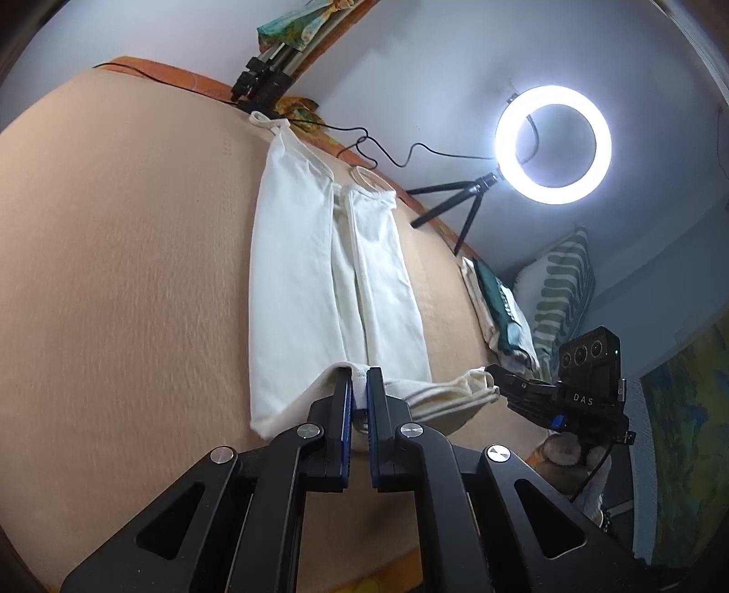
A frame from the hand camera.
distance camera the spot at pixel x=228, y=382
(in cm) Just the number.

15.4

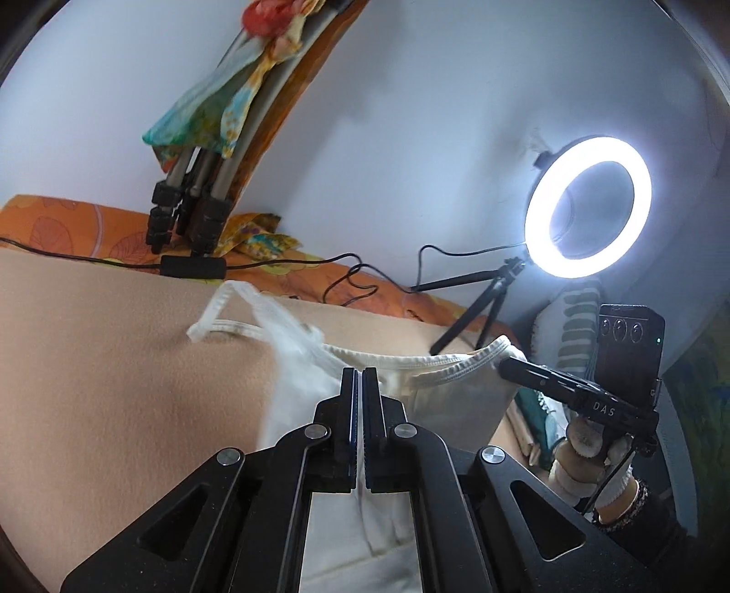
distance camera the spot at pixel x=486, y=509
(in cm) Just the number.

4.6

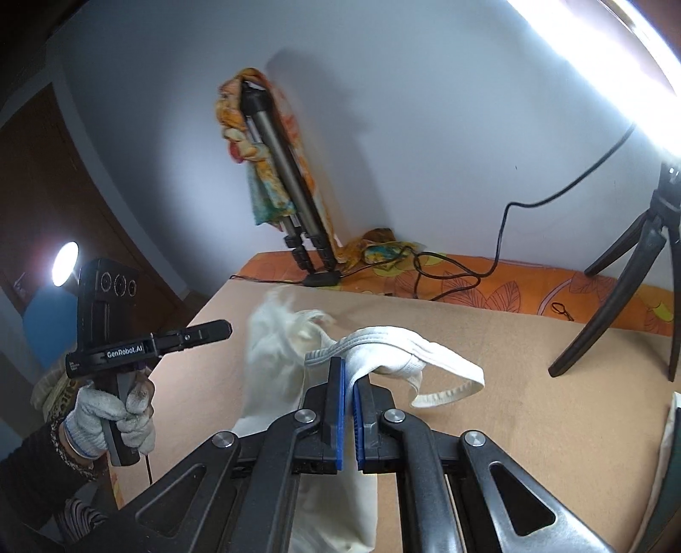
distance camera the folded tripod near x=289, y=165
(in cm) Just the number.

31.2

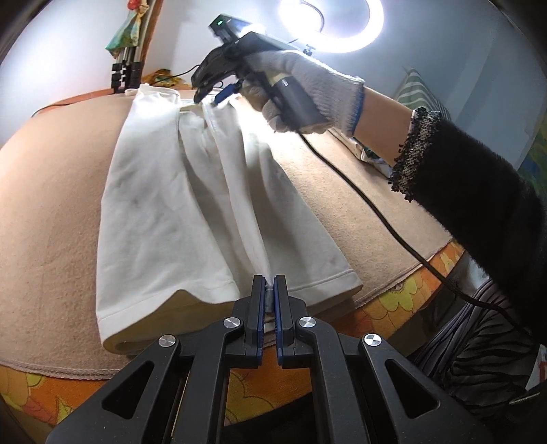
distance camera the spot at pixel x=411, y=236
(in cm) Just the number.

28.4

